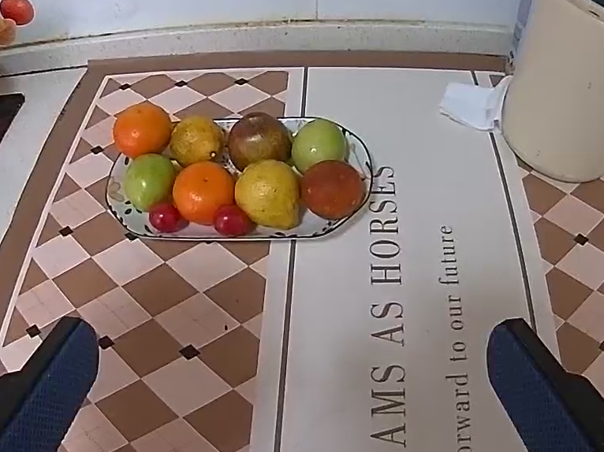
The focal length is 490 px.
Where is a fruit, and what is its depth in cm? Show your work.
Position in the image: (318, 142)
Opposite edges: (291, 152), (344, 134)
Size in the image = √((344 − 291)² + (152 − 134)²) = 56 px
Actual size ≈ 5.5 cm
Depth = focal length × actual size / size in the image = 490 × 5.5 / 56 = 48.1 cm
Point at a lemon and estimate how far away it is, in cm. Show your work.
Position in the image: (265, 191)
Opposite edges: (267, 160), (267, 226)
Size in the image = 226 − 160 = 66 px
Actual size ≈ 6.0 cm
Depth = focal length × actual size / size in the image = 490 × 6.0 / 66 = 44.5 cm
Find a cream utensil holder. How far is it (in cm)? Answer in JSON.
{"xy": [590, 63], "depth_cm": 38.2}
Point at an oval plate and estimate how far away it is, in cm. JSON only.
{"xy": [314, 227], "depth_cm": 46.6}
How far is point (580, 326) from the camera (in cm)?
38.7
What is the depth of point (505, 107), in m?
0.520
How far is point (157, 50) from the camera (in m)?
0.669
